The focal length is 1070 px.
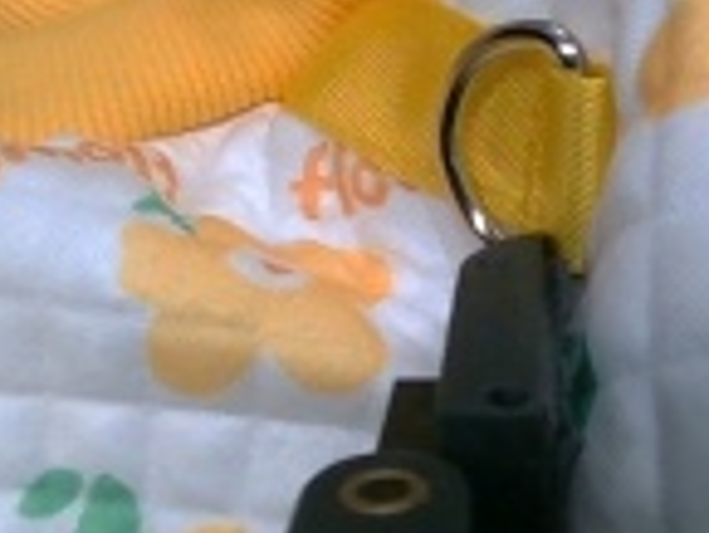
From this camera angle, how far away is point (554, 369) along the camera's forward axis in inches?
3.23

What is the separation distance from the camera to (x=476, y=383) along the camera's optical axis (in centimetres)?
7.9

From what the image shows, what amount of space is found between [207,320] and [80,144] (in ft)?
0.118

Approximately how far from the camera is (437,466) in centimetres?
7.3

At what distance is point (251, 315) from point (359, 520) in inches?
1.83

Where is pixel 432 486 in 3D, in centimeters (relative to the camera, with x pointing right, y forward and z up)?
(0.5, 7.2, -1.5)

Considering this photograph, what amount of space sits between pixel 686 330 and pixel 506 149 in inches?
1.52

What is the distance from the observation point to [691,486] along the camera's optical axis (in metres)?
0.078

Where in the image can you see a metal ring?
(515, 119)

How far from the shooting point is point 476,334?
0.085m

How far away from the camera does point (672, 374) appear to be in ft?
0.261

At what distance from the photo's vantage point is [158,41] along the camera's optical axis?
0.142 m

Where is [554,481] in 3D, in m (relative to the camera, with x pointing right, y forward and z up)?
(0.015, 0.076, -0.016)

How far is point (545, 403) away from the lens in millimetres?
75

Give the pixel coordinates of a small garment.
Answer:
[232,286]
